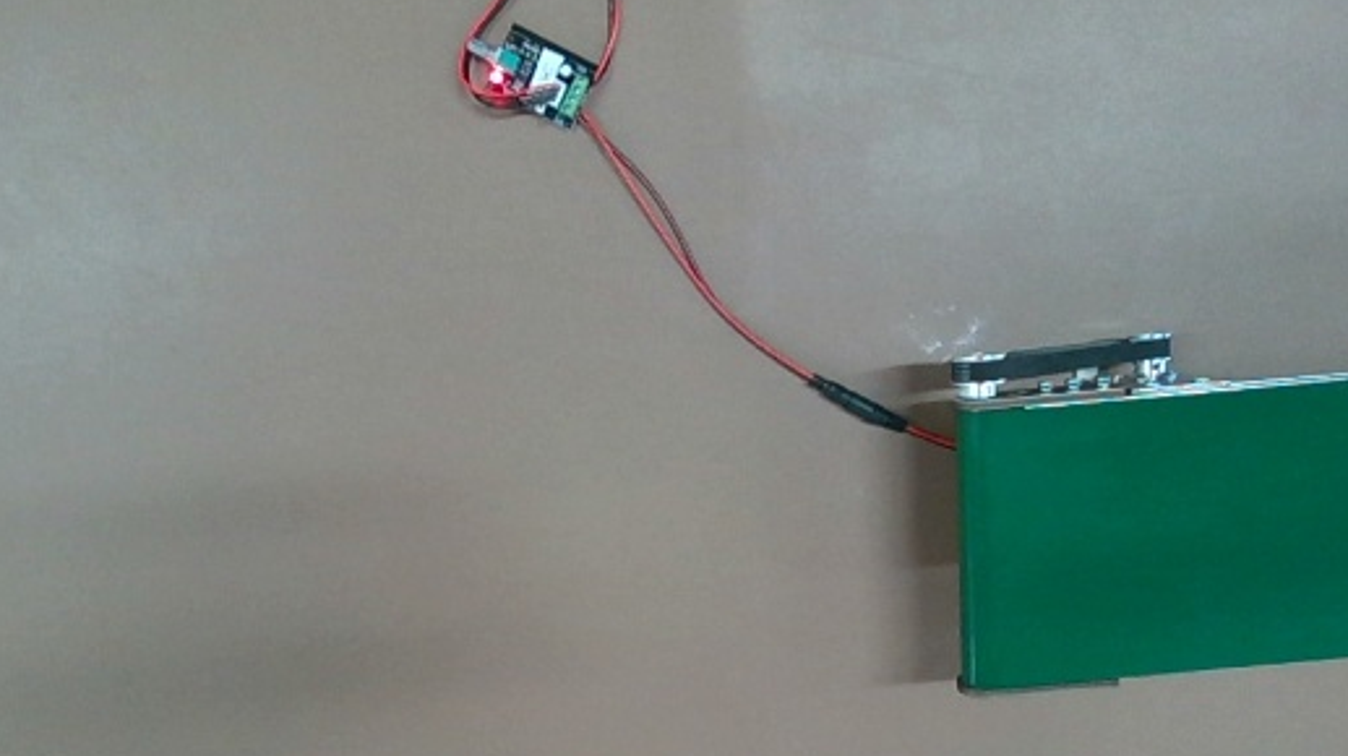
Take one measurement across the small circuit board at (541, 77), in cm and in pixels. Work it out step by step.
Physical size ≈ 4.9 cm
Endpoints: (497, 55), (583, 98)
Apparent size = √((583 − 497)² + (98 − 55)²) = 96 px
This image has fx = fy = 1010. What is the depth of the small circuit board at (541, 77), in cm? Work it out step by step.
Depth = focal length × physical size ÷ apparent size = 1010 × 4.9 ÷ 96 = 51.6 cm
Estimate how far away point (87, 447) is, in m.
0.573
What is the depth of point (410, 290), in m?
0.554
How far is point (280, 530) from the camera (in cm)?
58.4
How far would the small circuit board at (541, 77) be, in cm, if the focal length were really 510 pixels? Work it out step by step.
Depth = focal length × physical size ÷ apparent size = 510 × 4.9 ÷ 96 = 26.0 cm
